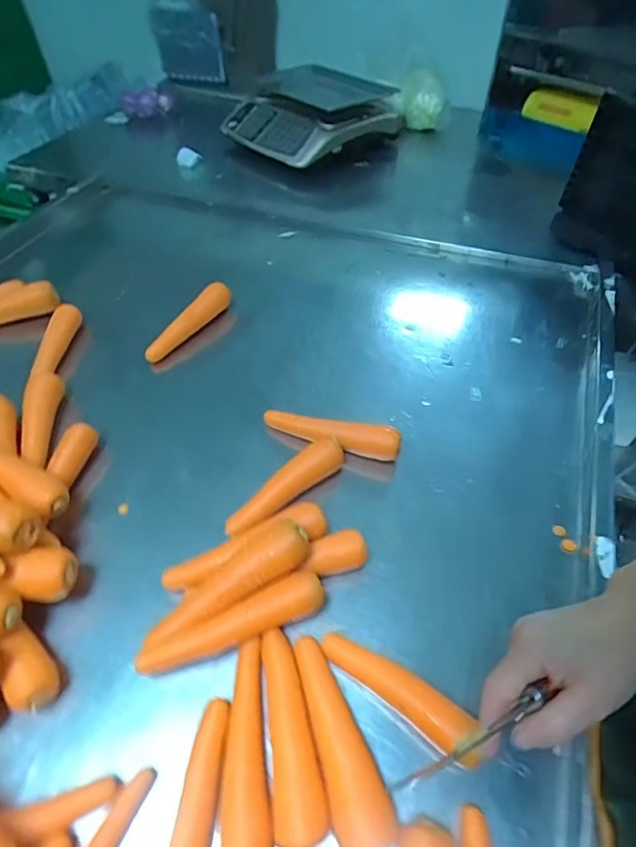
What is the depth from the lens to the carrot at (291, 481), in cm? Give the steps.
Edge pixels: (225, 525), (340, 446)
Physical size parallel to the image plane ≈ 16.6 cm
Size in pixels = √((340 - 225)² + (525 - 446)²) = 140 px
Focal length ≈ 490 px
Depth = focal length × physical size / size in pixels = 490 × 16.6 / 140 = 58.1 cm
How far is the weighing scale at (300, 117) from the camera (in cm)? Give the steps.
Edge pixels: (236, 143), (392, 86)
Physical size parallel to the image plane ≈ 43.6 cm
Size in pixels = √((392 - 236)² + (143 - 86)²) = 166 px
Depth = focal length × physical size / size in pixels = 490 × 43.6 / 166 = 128.7 cm
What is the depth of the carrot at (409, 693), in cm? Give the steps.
Edge pixels: (331, 632), (465, 741)
Physical size parallel to the image plane ≈ 15.6 cm
Size in pixels = √((465 - 331)² + (741 - 632)²) = 173 px
Depth = focal length × physical size / size in pixels = 490 × 15.6 / 173 = 44.2 cm
